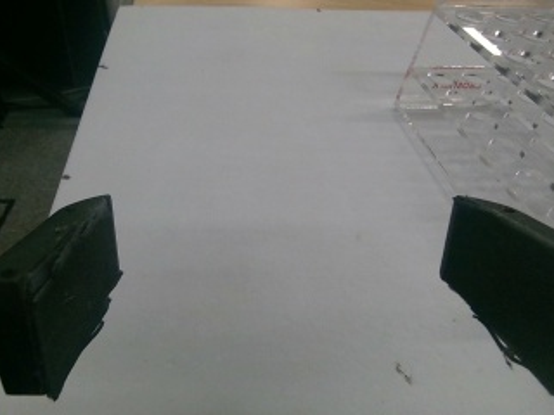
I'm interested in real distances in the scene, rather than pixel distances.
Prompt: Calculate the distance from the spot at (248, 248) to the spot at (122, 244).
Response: 60 mm

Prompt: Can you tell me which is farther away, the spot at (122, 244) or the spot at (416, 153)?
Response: the spot at (416, 153)

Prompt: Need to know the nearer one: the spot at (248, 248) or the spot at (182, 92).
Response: the spot at (248, 248)

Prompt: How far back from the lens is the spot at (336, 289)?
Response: 172 mm

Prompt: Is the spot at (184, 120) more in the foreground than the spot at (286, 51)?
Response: yep

